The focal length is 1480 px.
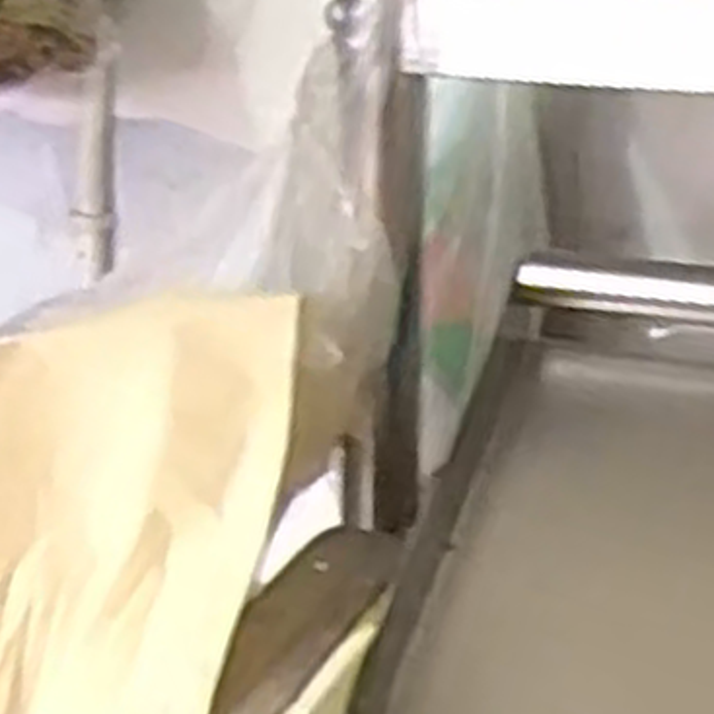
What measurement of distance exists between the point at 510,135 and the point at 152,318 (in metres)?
0.29

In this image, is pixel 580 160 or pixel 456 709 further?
pixel 580 160

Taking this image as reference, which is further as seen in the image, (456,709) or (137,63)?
(137,63)

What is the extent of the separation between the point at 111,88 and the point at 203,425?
19.57 inches

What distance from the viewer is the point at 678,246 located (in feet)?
2.87

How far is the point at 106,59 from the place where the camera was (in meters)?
0.98

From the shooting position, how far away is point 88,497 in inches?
21.79

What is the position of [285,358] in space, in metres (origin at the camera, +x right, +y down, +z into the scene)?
(-0.028, 0.001, 0.571)

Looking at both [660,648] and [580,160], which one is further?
[580,160]

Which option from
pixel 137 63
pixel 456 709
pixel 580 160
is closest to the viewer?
pixel 456 709

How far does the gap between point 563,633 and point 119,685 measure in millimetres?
169

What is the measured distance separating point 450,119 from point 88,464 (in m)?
0.32

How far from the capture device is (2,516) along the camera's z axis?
0.55 meters

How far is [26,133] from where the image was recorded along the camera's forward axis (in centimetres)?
107.1

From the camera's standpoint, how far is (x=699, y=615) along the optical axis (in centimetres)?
56.7

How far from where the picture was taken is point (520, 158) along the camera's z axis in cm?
79.0

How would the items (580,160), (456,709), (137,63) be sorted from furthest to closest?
(137,63) → (580,160) → (456,709)

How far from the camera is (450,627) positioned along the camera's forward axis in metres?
0.58

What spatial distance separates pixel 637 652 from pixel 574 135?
1.154 feet

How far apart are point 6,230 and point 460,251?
510 mm

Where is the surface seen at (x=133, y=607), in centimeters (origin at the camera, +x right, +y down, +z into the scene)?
(-8.2, 9.1, 53.8)

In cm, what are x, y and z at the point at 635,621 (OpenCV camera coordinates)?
(10.3, 9.9, 57.3)

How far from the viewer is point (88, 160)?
1031mm
